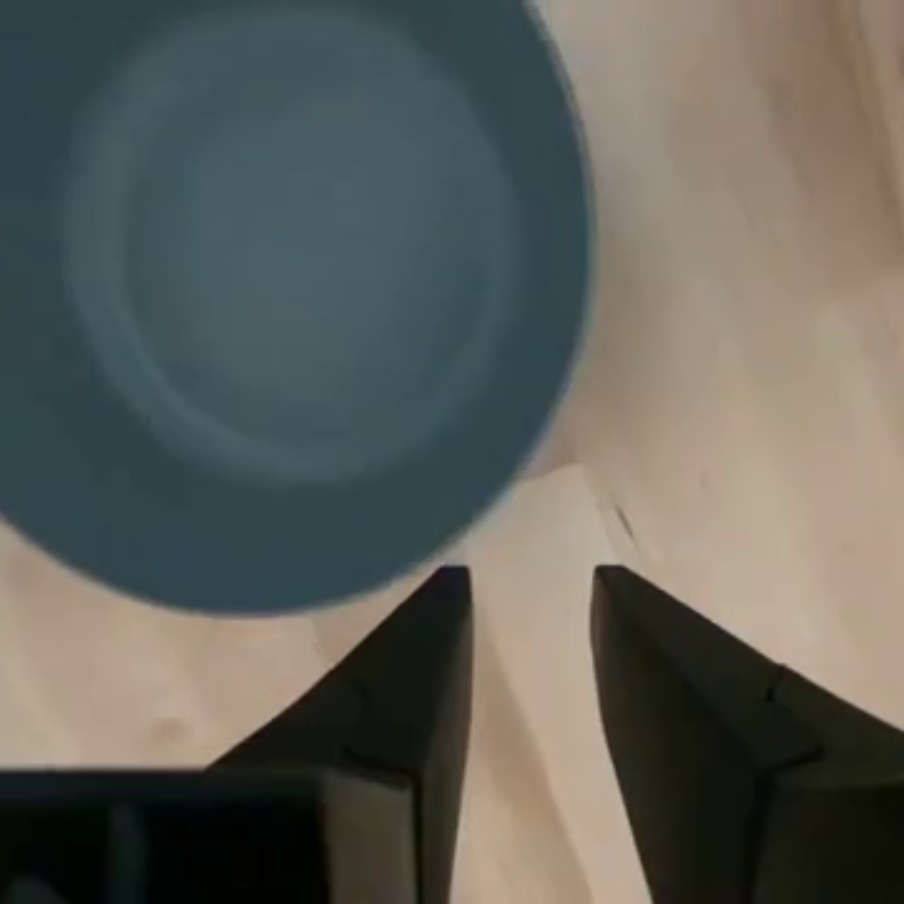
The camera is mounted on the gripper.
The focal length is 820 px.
**how far should the hand go to the side and up or down to be in front of the grey bowl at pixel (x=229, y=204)
Report lengths in centimetres.**
left by 7.6, up by 4.2

**Still short of the grey bowl after the jaws advance 7 centimeters straight ahead?**
yes

